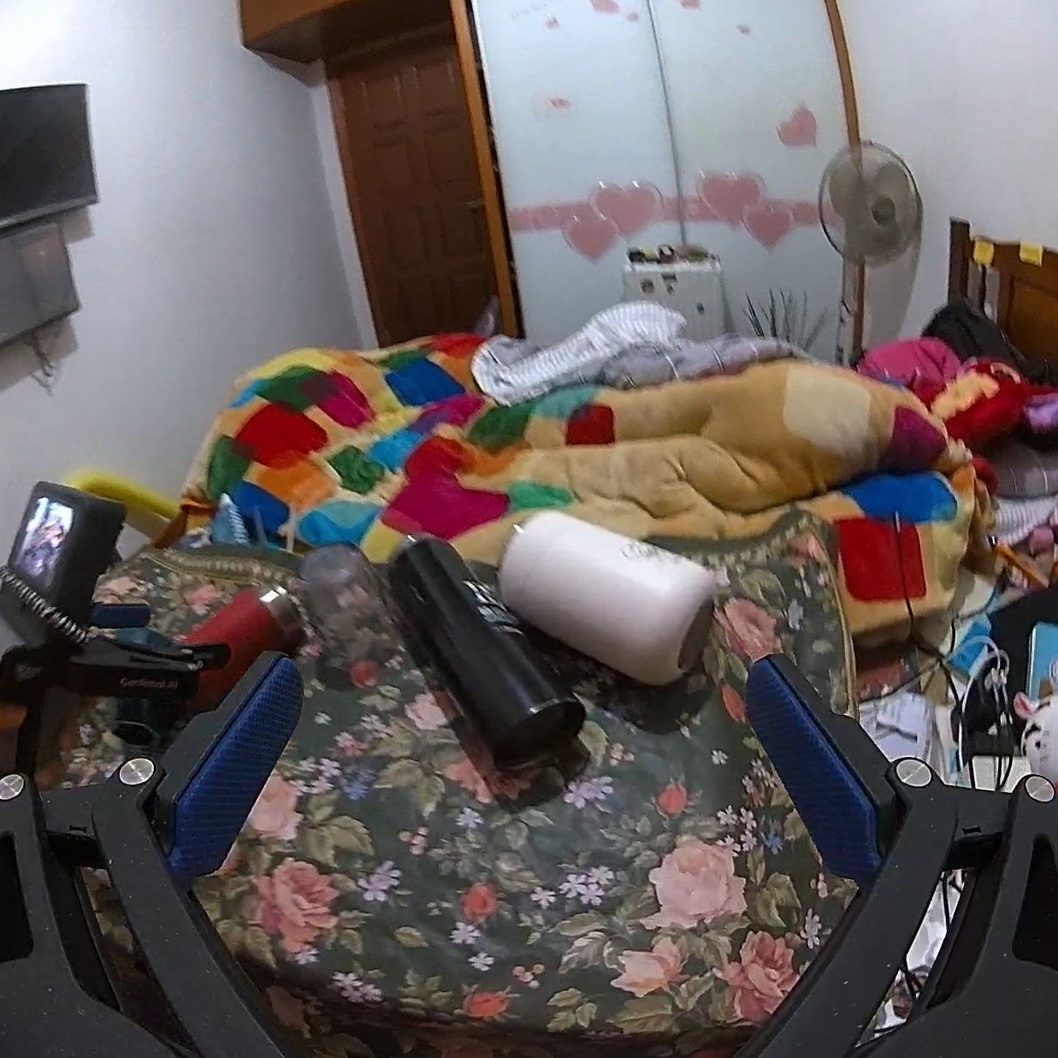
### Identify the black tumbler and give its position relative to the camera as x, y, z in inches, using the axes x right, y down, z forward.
(-0.1, 4.1, 10.9)

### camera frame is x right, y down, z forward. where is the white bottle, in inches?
(2.7, 2.1, 11.9)

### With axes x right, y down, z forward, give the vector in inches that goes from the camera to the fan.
(43.5, -38.6, 45.8)

